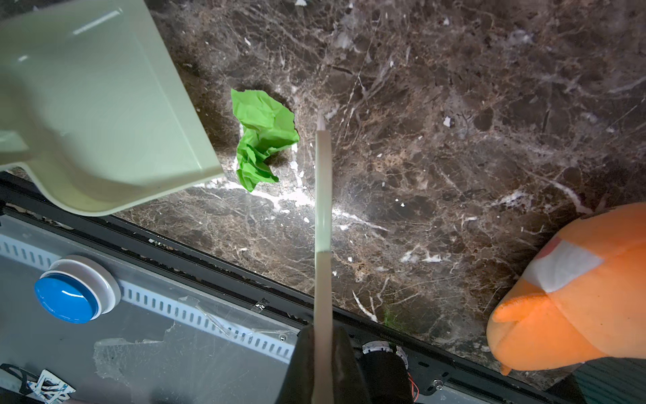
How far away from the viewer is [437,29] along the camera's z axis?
0.567 ft

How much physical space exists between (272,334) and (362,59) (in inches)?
12.81

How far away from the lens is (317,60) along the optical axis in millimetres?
188

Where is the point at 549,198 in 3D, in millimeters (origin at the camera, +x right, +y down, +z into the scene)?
(217, -11, 214)

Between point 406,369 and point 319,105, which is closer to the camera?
point 319,105

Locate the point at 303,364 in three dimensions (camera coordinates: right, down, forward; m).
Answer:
(-0.005, 0.044, 0.070)

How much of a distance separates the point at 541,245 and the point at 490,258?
48 millimetres

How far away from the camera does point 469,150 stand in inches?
8.05

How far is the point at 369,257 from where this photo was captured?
0.26 m

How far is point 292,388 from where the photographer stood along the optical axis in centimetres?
6.2

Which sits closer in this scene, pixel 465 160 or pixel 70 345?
pixel 465 160

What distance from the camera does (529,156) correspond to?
0.20 meters

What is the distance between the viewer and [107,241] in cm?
28.5

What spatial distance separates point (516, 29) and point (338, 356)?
240 mm

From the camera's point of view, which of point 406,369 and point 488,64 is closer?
point 488,64

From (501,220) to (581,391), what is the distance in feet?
1.06

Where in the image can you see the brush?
(322,195)

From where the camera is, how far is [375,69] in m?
0.19
